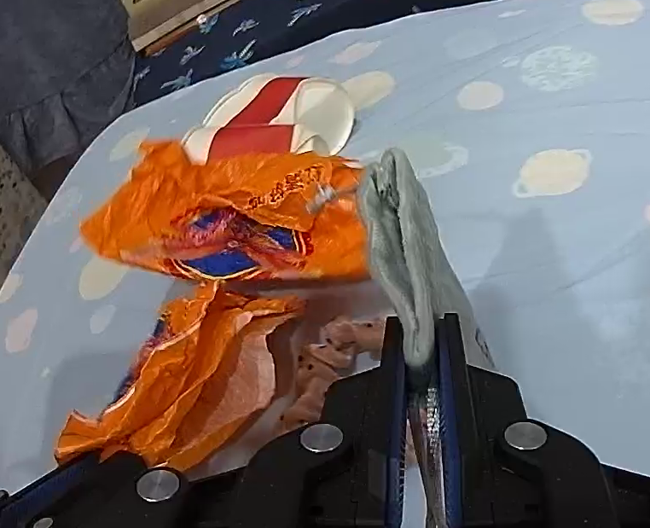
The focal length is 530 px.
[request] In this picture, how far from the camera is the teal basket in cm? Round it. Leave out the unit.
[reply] No teal basket in this image.
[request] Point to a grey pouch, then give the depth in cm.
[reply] (x=413, y=254), 12 centimetres
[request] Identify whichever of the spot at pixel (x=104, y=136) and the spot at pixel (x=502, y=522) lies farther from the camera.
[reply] spot at pixel (x=104, y=136)
